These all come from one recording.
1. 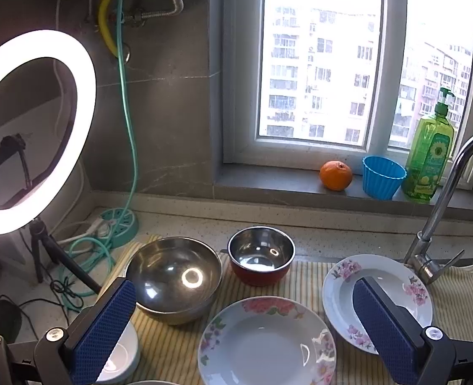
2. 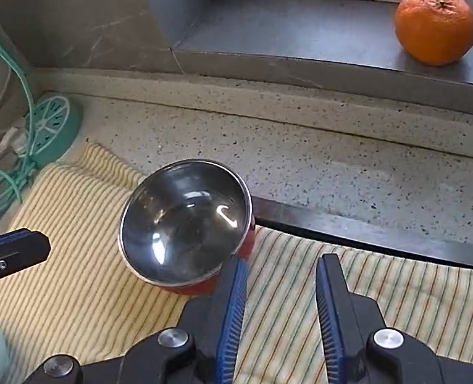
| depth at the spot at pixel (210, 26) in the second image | 41.2 cm |
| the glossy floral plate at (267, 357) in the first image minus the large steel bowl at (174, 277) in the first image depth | -7.7 cm |
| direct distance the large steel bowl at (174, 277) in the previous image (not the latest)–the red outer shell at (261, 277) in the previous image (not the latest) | 13.5 cm |
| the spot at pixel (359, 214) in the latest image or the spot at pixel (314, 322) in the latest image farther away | The spot at pixel (359, 214) in the latest image |
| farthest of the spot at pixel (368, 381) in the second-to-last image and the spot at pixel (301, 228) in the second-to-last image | The spot at pixel (301, 228) in the second-to-last image |
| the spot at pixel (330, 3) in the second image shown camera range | 37.3 cm |
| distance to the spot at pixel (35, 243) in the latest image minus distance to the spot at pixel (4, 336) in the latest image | -14.0 cm |
